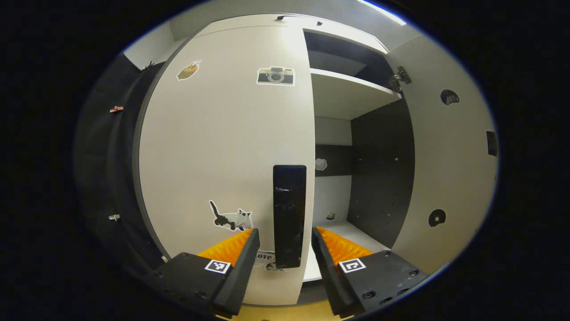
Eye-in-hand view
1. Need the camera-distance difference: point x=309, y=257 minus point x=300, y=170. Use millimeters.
168
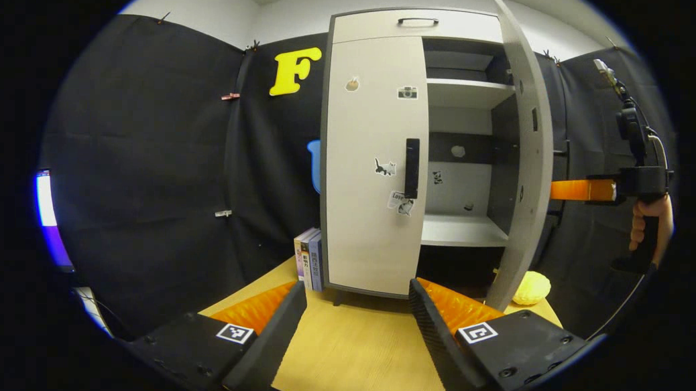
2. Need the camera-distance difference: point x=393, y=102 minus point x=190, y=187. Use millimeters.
-398
